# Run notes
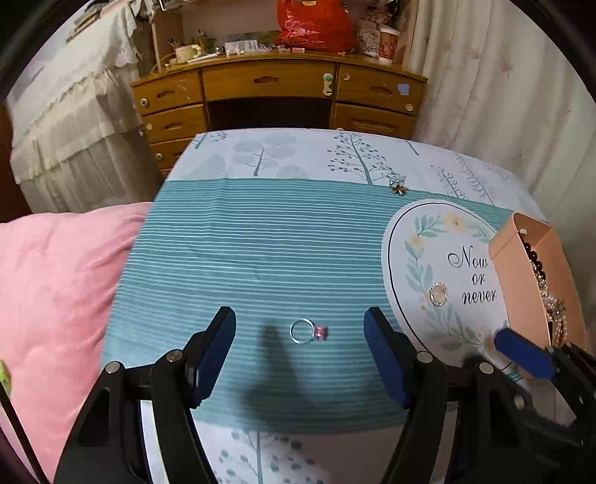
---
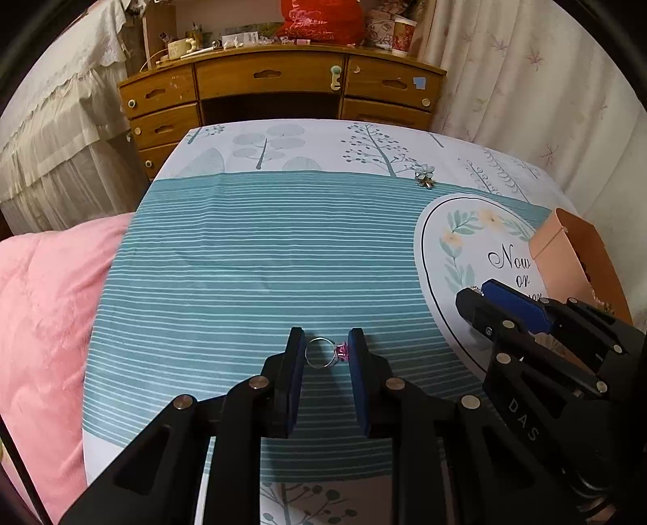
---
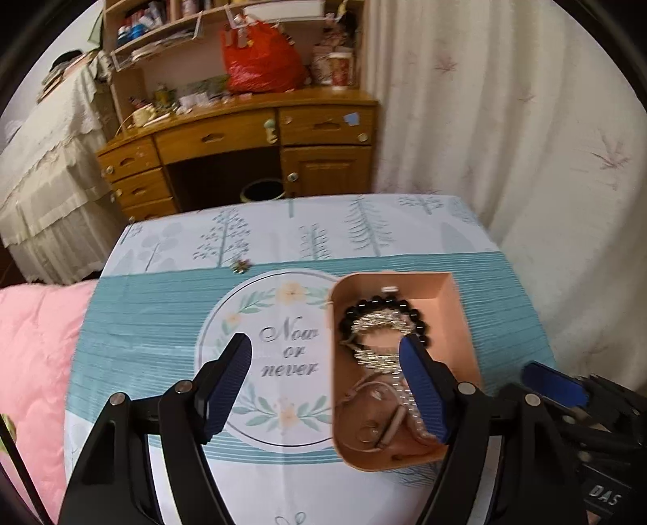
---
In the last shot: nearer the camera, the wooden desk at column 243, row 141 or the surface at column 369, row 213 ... surface at column 369, row 213
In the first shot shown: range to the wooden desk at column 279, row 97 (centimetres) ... 70.2
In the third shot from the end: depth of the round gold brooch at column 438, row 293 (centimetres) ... 16.4
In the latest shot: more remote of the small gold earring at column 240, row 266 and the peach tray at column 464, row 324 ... small gold earring
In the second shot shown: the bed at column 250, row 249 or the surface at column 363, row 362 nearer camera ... surface at column 363, row 362
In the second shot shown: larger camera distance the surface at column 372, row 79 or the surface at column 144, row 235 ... surface at column 372, row 79
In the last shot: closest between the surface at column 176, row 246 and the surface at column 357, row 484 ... surface at column 357, row 484
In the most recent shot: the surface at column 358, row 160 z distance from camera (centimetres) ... 87.0
